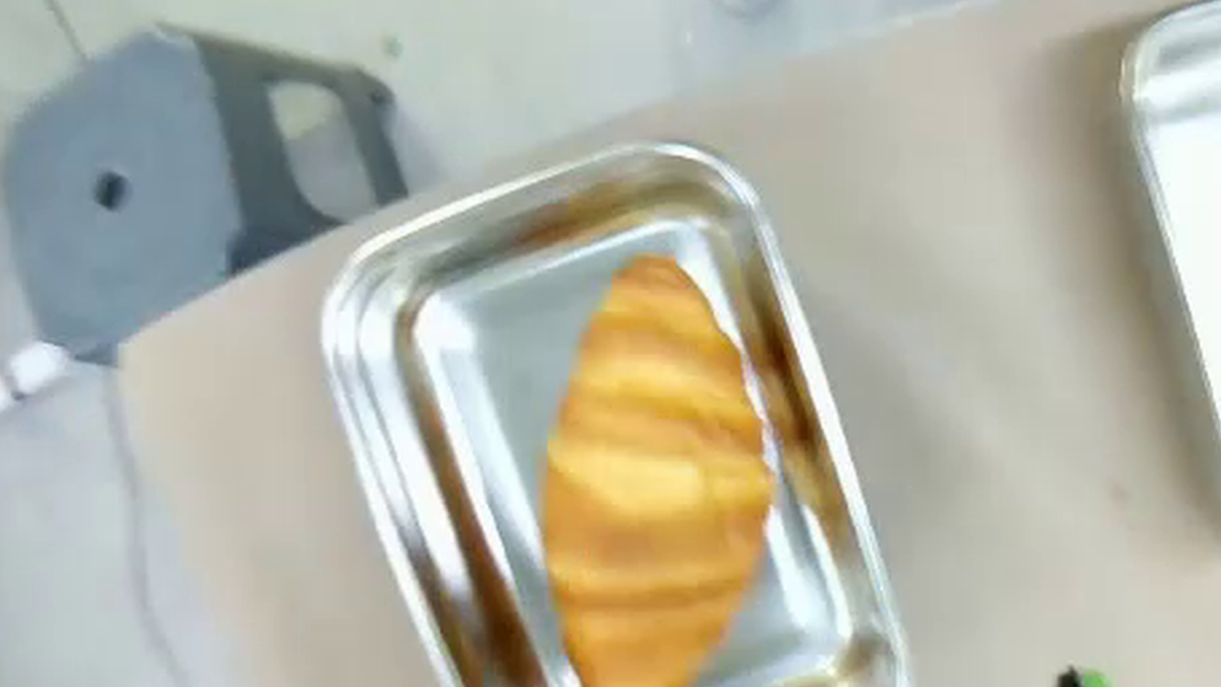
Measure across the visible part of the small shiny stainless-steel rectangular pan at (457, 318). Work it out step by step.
True size ≈ 13.1 cm
Edge pixels: (396, 567), (839, 419)
Size in the image = sqrt((839 - 396)^2 + (567 - 419)^2) = 467 px
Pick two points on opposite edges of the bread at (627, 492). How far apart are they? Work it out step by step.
True size ≈ 6.5 cm
Edge pixels: (546, 492), (771, 492)
Size in the image = 771 - 546 = 225 px
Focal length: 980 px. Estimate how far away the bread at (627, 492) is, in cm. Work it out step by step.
Distance = focal length * true size / size in the image = 980 * 6.5 / 225 = 28.3 cm
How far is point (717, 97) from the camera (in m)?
0.298
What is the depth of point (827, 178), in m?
0.301
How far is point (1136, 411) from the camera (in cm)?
30.8
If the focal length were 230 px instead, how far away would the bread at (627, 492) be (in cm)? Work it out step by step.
Distance = focal length * true size / size in the image = 230 * 6.5 / 225 = 6.6 cm
